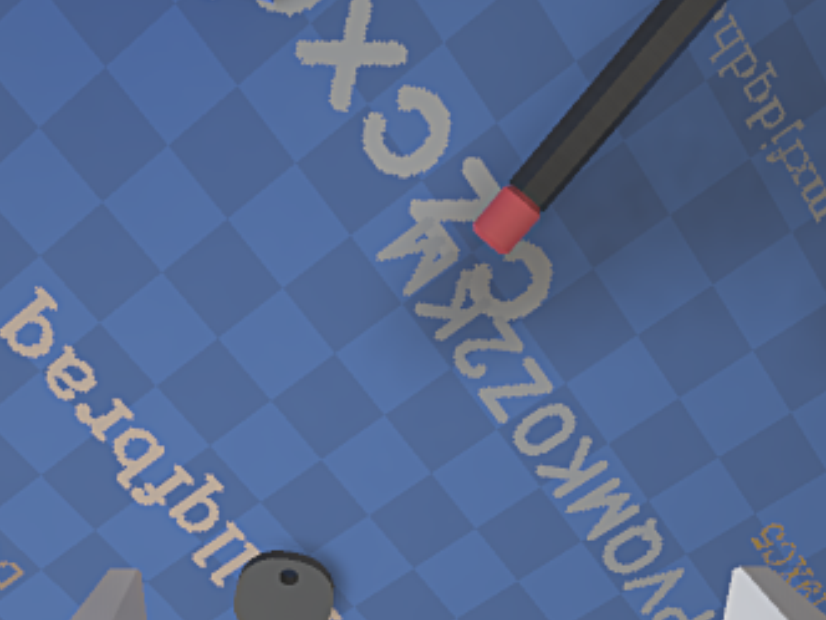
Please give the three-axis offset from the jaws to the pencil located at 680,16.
right 1.6 inches, then up 2.8 inches, then forward 2.1 inches
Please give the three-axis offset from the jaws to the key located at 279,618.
left 1.0 inches, then down 1.7 inches, then forward 2.2 inches
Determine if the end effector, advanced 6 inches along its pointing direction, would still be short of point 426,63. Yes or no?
no
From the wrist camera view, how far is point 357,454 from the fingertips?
roughly 2.4 inches
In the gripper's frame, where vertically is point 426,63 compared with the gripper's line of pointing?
up 2.5 inches
